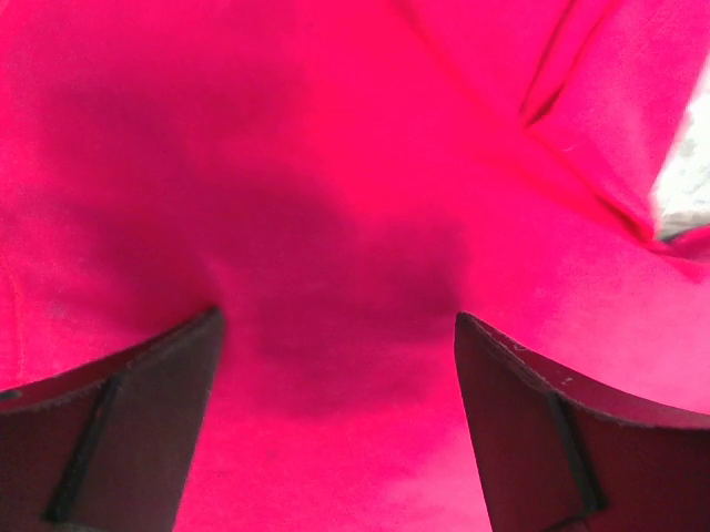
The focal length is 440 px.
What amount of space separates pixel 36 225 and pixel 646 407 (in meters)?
0.15

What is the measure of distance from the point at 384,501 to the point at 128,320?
15.1 cm

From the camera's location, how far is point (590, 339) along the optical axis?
0.718 feet

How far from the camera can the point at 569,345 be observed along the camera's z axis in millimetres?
215

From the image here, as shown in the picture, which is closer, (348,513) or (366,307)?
(366,307)

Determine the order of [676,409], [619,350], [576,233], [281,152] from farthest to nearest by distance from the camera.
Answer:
1. [619,350]
2. [576,233]
3. [281,152]
4. [676,409]

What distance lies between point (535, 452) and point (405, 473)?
14.6cm

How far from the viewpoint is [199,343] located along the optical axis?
0.420 ft

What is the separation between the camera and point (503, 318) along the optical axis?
190 millimetres

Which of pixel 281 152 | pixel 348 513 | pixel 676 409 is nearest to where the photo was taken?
pixel 676 409

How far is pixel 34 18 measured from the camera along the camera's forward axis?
100 millimetres

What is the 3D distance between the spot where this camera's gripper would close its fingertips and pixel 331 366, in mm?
32

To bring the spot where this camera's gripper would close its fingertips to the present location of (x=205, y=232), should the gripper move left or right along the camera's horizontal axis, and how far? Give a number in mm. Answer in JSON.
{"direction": "left", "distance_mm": 40}

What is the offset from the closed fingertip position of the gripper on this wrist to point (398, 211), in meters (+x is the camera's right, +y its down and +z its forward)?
(0.022, -0.038, 0.003)

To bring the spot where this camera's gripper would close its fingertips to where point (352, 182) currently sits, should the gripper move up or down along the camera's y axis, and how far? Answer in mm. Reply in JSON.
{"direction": "up", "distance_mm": 46}

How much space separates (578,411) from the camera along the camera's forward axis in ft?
0.22

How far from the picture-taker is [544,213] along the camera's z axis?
6.74 inches

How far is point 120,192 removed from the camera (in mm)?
123

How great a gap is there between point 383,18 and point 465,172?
58mm

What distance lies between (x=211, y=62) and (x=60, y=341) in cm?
9.9

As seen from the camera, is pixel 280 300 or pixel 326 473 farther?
pixel 326 473

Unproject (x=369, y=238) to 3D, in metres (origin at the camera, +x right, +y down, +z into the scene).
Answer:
(0.006, -0.011, 0.153)

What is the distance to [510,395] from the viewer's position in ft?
0.31

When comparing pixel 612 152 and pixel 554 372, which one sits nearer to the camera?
pixel 554 372

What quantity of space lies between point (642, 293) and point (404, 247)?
0.449 ft

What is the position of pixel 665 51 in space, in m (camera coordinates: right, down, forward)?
(0.110, -0.077, 0.152)

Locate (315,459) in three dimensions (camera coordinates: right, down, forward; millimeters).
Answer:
(-17, 86, 194)
